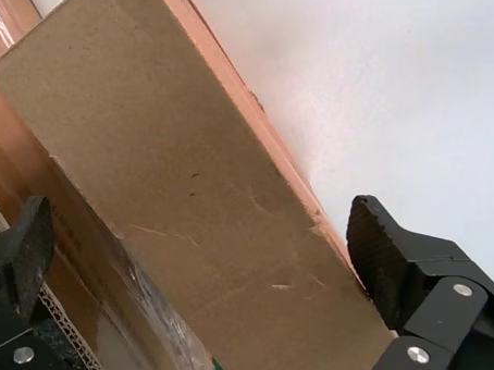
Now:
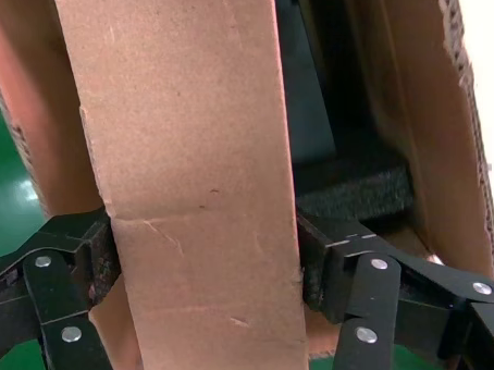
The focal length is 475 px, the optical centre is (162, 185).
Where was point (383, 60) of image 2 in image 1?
hidden
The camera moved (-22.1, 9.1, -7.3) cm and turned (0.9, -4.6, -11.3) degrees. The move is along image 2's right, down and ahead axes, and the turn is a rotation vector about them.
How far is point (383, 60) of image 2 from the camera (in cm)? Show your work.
Same point in image 1: hidden, so can't triangulate
Depth ~ 43.3 cm
